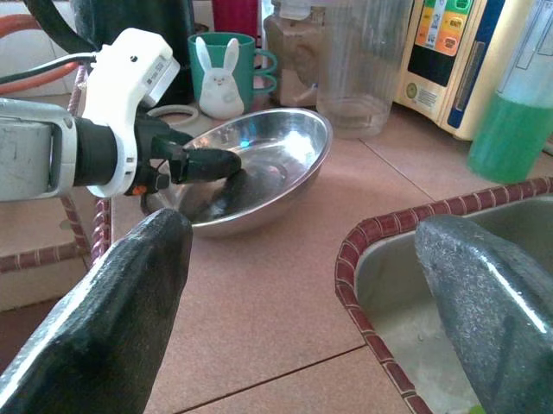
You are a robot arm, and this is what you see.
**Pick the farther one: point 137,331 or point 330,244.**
Point 330,244.

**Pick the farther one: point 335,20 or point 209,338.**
Point 335,20.

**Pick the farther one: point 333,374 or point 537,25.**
Point 537,25.

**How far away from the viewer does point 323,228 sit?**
29.3 cm.

